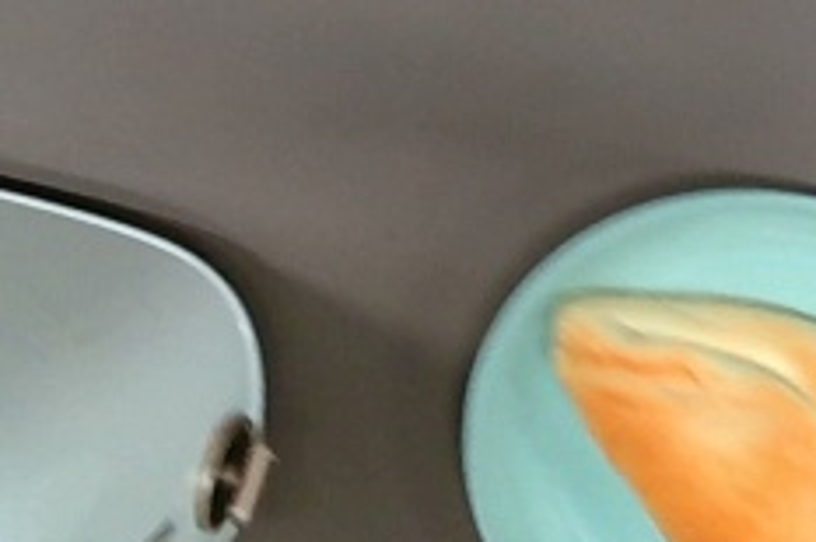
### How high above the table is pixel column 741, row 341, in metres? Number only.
0.025

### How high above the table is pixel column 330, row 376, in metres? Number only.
0.000

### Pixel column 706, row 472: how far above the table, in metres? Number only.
0.048

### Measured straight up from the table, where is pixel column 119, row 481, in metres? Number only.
0.106

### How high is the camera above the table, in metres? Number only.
0.423

